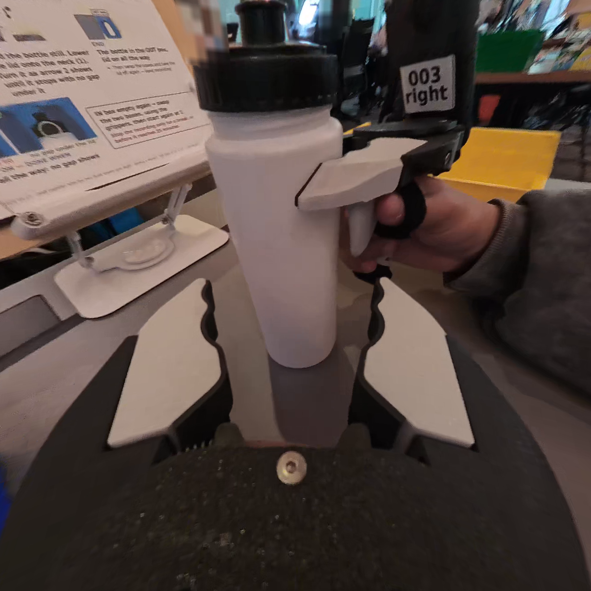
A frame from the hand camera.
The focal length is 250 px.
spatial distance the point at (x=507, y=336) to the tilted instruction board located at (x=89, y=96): 17.4 inches
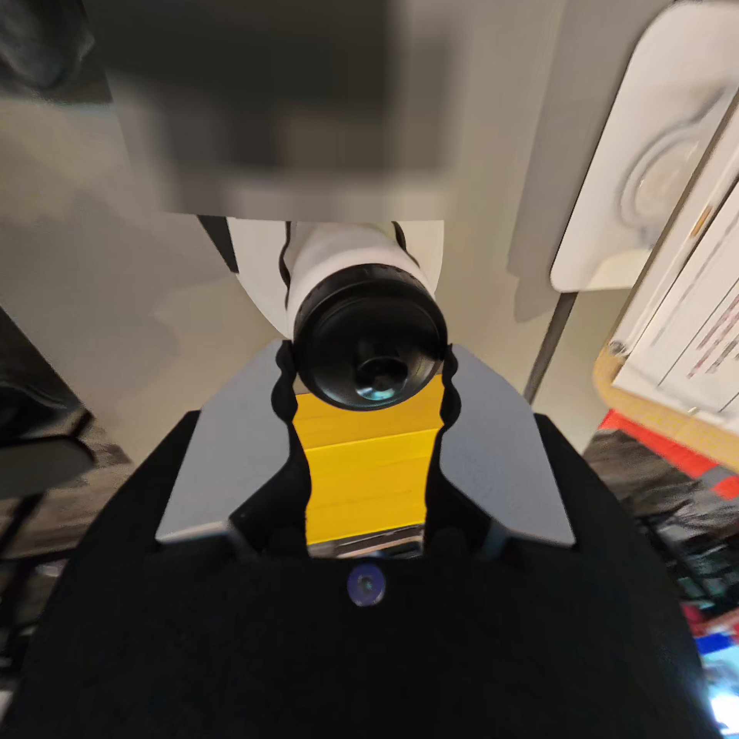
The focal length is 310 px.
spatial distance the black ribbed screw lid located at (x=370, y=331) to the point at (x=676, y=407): 11.6 inches
